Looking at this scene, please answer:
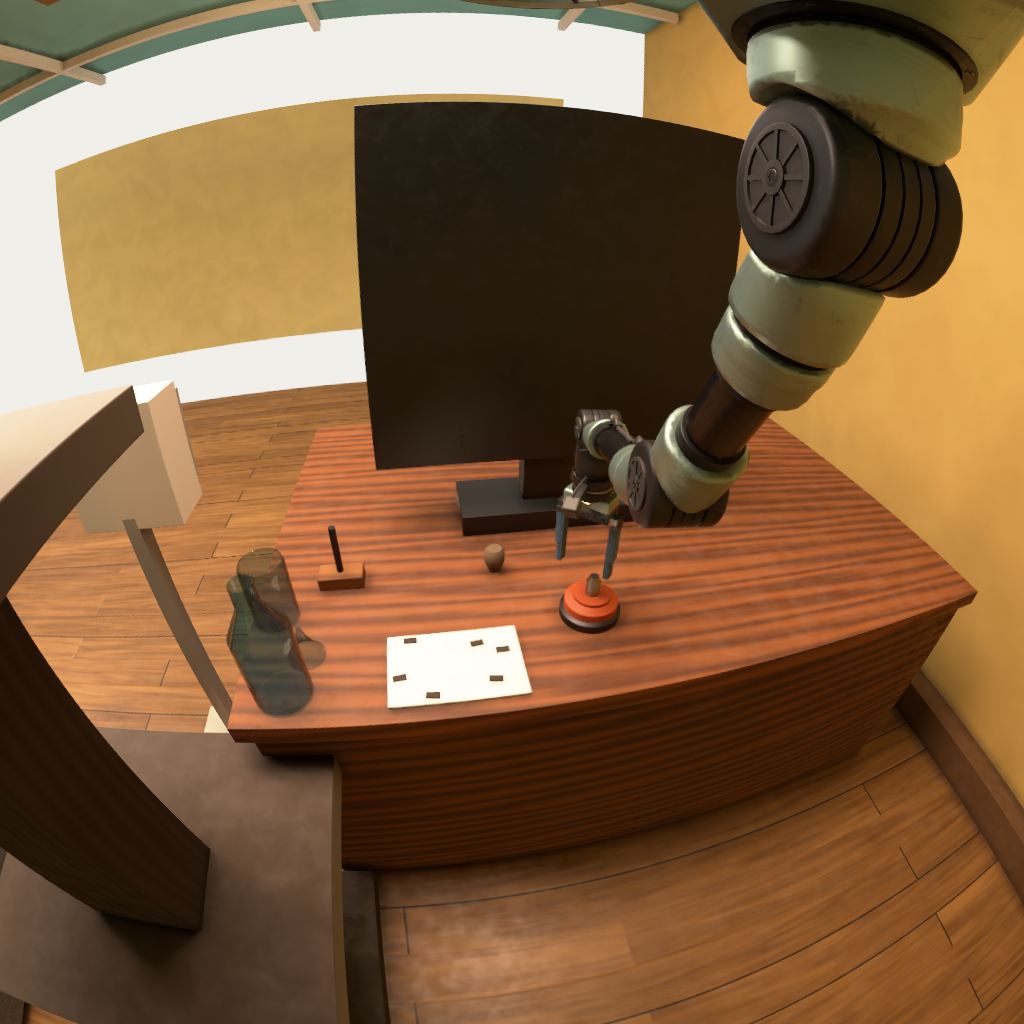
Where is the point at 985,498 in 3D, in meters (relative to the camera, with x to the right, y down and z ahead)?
(1.505, -0.043, 1.163)

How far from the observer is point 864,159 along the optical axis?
0.472ft

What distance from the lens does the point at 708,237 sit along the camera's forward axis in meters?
0.872

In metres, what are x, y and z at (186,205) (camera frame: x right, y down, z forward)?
(-4.032, -3.797, 4.753)

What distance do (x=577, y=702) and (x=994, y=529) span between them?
1487 millimetres

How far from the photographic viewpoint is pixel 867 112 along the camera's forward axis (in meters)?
0.133

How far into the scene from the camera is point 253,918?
50.2 cm

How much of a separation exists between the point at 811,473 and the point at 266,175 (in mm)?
6481

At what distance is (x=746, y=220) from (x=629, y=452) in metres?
0.345

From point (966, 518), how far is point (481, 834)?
5.690ft

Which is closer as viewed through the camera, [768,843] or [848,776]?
[768,843]

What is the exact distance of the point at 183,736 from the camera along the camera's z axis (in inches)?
29.37

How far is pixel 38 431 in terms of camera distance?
304mm

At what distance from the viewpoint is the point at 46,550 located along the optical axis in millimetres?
2106

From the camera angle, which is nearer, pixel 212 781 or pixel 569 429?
pixel 212 781

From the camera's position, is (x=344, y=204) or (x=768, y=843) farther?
(x=344, y=204)

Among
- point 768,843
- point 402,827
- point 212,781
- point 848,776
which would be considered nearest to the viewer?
point 212,781

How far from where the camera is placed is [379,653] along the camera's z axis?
2.697 ft

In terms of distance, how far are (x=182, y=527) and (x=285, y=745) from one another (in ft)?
7.023

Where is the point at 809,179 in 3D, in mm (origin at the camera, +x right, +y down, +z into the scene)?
(126, -141, 163)

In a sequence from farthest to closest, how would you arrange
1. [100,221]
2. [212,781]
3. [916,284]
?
[100,221], [212,781], [916,284]

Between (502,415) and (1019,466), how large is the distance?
5.053 feet

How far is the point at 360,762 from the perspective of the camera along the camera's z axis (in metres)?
0.784
